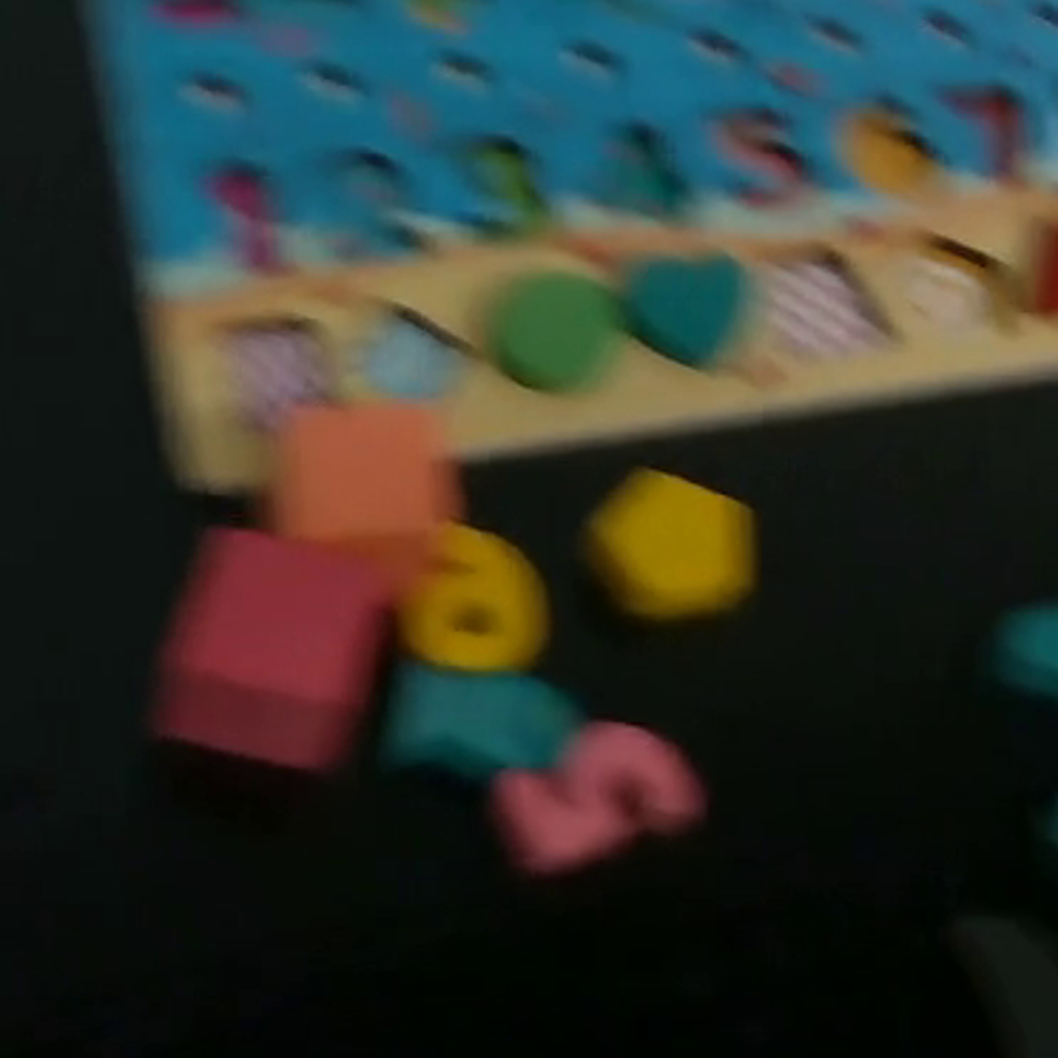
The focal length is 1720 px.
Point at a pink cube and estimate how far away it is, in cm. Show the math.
Location: (268, 658)
Edges: (244, 758), (297, 545)
Size in pixels = √((297 − 244)² + (758 − 545)²) = 219 px
Physical size ≈ 5.1 cm
Distance from the camera = focal length × physical size / size in pixels = 1720 × 5.1 / 219 = 40.1 cm
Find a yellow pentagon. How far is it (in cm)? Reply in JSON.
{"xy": [666, 541], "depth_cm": 44.4}
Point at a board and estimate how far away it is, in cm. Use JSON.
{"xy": [564, 186], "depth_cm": 51.0}
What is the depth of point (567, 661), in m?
0.43
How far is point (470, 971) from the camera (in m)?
0.38
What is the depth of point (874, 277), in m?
0.52
